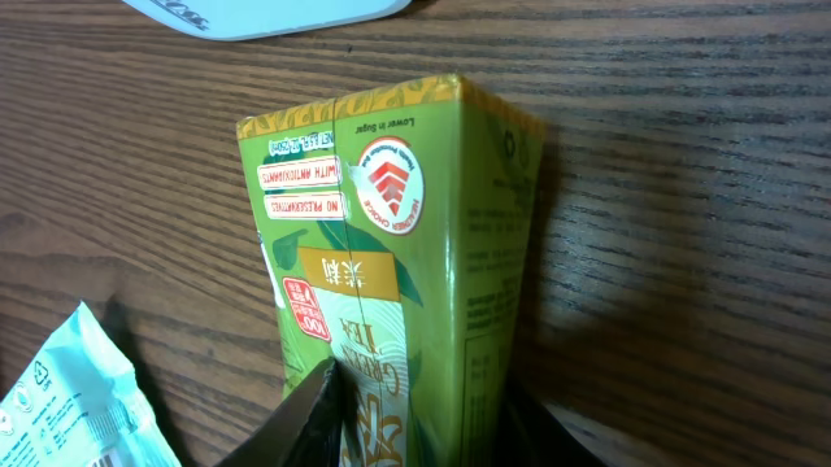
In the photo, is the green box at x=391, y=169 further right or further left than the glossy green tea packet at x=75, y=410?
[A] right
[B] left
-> [A] right
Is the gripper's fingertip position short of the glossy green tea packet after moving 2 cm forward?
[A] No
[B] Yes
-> [B] Yes
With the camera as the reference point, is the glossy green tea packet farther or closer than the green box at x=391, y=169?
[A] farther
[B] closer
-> [A] farther
